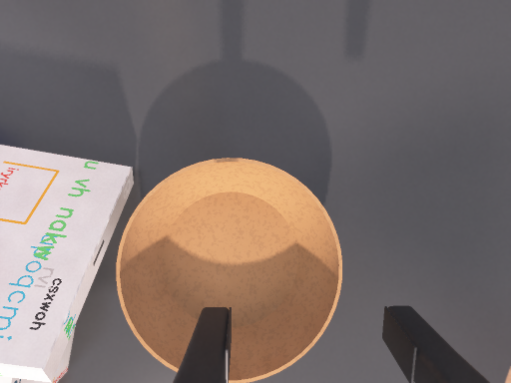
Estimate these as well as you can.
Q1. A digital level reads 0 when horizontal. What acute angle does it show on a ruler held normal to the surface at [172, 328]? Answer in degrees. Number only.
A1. 30

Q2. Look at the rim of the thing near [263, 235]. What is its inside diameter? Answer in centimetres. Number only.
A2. 9.1

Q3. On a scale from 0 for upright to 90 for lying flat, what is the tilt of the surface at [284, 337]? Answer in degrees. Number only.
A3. 25

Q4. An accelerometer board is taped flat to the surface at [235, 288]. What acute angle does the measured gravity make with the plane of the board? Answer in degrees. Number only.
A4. 90

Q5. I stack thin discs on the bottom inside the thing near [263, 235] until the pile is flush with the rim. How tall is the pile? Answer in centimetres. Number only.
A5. 2.8

